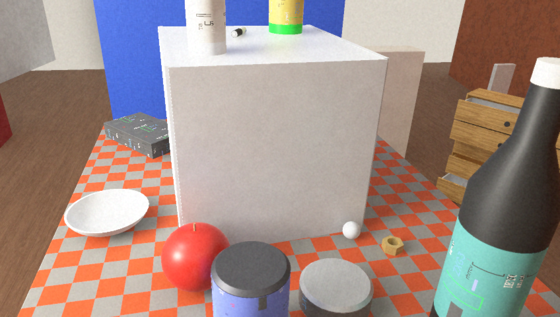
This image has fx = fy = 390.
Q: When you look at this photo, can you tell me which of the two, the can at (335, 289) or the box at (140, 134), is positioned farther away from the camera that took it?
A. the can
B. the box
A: B. the box
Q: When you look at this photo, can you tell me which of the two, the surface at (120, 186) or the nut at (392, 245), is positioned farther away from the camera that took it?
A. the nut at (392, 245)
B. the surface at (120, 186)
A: B. the surface at (120, 186)
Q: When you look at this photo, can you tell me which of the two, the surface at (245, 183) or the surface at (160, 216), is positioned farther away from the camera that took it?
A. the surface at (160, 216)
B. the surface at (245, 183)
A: A. the surface at (160, 216)
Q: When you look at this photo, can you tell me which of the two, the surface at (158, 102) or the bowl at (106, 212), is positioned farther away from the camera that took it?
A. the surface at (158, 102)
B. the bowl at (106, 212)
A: A. the surface at (158, 102)
